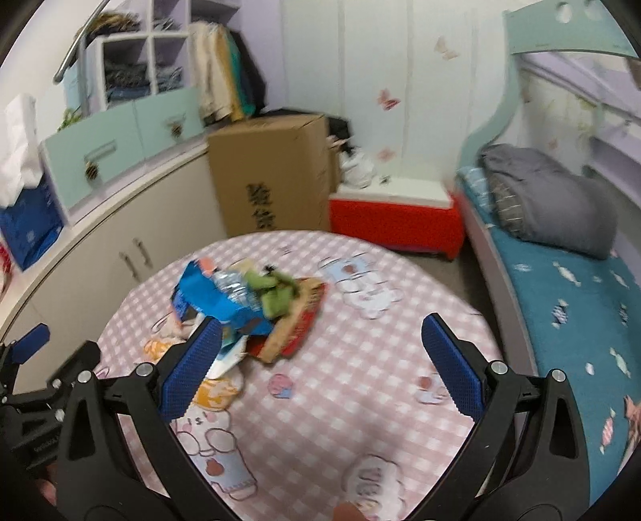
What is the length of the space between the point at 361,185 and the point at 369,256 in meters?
1.033

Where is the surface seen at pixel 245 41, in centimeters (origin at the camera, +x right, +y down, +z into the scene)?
(-44.4, -119.6, 101.2)

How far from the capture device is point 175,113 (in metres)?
0.770

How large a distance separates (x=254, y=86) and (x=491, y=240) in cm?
135.4

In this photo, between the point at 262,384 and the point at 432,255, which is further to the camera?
the point at 432,255

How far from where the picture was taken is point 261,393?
0.224m

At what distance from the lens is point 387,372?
239 mm

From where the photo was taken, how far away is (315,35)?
3.433 feet

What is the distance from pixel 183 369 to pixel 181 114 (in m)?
1.091

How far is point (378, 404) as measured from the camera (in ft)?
0.684

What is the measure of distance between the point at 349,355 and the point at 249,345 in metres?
0.111

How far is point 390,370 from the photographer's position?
0.787ft

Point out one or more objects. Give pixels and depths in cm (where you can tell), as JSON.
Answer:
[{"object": "red-brown carton", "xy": [299, 325], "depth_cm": 24.6}, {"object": "grey blanket", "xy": [549, 196]}]

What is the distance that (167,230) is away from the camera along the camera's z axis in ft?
2.525

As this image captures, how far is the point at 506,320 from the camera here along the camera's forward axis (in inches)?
26.59

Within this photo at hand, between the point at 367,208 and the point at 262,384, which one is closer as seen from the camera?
the point at 262,384

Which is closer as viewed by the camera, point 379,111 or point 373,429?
point 373,429

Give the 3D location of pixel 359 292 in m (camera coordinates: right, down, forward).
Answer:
(0.052, 0.064, 0.337)
